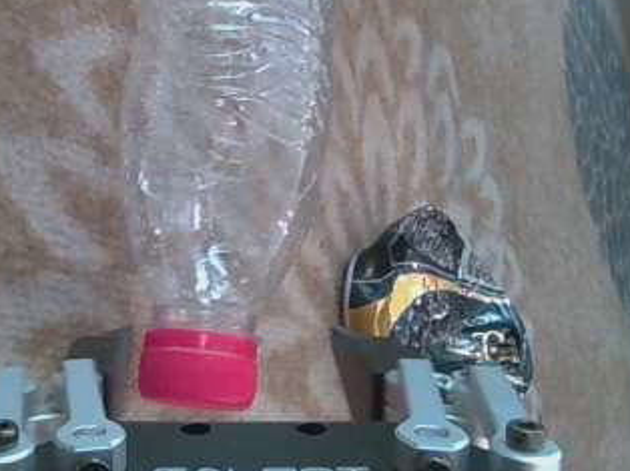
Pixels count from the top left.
Relative to the camera, point (372, 237) sits at a depth of 38.0 centimeters.
In this image, the depth of point (267, 407) is roughly 28.9 centimeters.
In the comparison between point (404, 223) and point (225, 305), the closer to the camera is point (225, 305).
For point (394, 321) versus point (199, 339), closer to the camera is point (199, 339).
The camera sees point (165, 347) at a depth of 20.2 centimeters.
